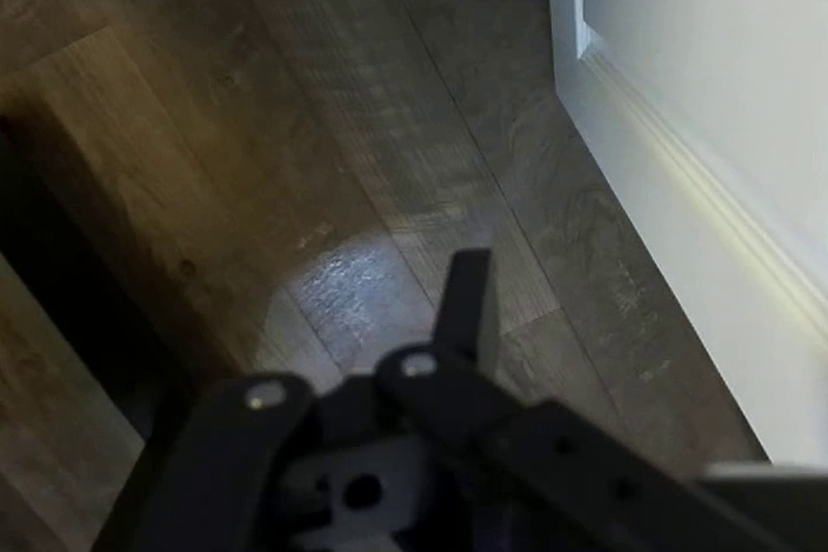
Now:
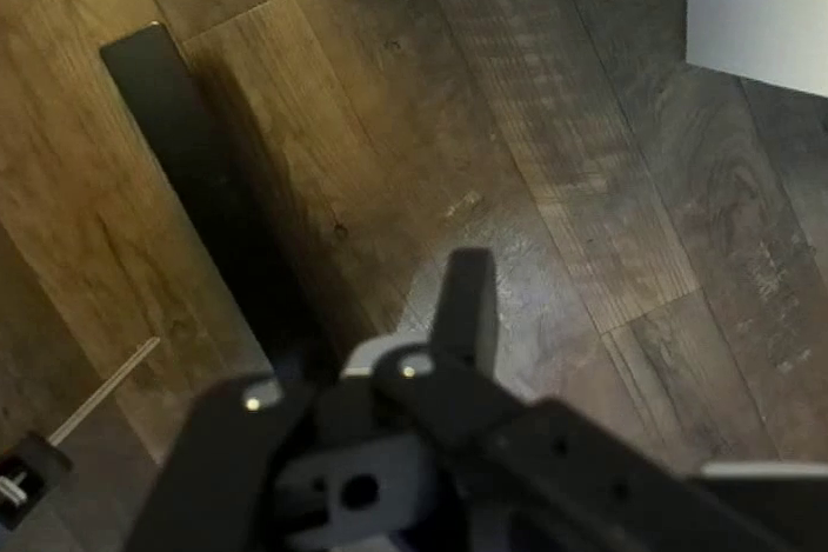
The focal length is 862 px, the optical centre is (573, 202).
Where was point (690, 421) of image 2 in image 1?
hidden
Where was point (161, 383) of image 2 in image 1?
[14, 417]
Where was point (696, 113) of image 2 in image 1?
[550, 141]
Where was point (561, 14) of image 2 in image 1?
[404, 45]
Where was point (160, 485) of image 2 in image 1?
on the gripper
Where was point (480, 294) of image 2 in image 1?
on the gripper
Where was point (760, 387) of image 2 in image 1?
[621, 396]
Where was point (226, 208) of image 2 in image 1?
[54, 263]
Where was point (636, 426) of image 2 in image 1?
hidden
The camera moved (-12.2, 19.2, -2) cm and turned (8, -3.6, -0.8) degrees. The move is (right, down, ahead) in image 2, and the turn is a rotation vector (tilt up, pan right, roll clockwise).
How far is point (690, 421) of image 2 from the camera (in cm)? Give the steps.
Match in image 1: hidden, so can't triangulate
Estimated depth ≈ 122.2 cm
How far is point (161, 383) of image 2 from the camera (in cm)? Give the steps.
Match in image 1: (14, 417)
Lens distortion: small
Corrected for the turn = (14, 417) rotated by (-8, 3.6, 0.8) degrees = (62, 531)
Parallax in y = 531 − 383 = 148 px
Pixels from centre = 531 − 202 = 329 px
Depth = (focal length × move down − pixels from centre × move ahead) / parallax = (862 × 19.2 − 329 × (-2)) / 148 = (16550.4 − (-658)) / 148 = 17208.4 / 148 = 116.3 cm
